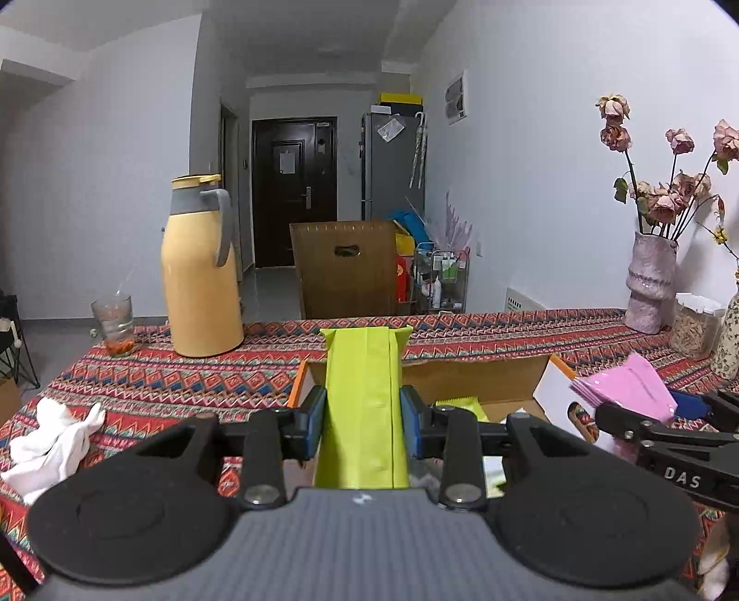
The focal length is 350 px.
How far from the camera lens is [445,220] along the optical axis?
99.24 inches

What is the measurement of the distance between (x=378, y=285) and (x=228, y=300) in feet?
2.54

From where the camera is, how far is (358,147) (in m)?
4.44

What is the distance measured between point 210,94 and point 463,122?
7.328 feet

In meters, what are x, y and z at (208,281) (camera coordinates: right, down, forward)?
(-0.255, -0.046, 0.526)

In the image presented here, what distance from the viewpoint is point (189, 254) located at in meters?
0.50

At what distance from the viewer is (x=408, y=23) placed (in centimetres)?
220.5

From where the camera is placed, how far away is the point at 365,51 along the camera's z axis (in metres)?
3.04

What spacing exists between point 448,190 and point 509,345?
6.835 feet

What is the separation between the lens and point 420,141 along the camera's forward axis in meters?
2.85

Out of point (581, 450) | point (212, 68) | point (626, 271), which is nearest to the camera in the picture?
point (581, 450)

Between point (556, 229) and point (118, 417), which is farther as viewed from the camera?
point (556, 229)

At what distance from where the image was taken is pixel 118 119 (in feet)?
6.59

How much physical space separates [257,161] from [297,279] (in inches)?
154.56

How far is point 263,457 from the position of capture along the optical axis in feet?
0.24

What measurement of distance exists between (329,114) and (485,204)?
3.36 meters

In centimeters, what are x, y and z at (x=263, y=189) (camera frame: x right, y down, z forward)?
(-140.6, -166.2, 448.2)

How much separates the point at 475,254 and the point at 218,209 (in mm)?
1771

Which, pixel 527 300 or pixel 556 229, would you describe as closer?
pixel 556 229

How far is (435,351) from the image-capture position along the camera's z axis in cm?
59.4

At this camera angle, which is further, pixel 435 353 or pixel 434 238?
pixel 434 238

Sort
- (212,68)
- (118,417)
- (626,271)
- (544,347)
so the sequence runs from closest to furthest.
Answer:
(118,417), (544,347), (626,271), (212,68)

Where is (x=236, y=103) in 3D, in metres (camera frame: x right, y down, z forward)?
(-1.515, -2.425, 3.366)
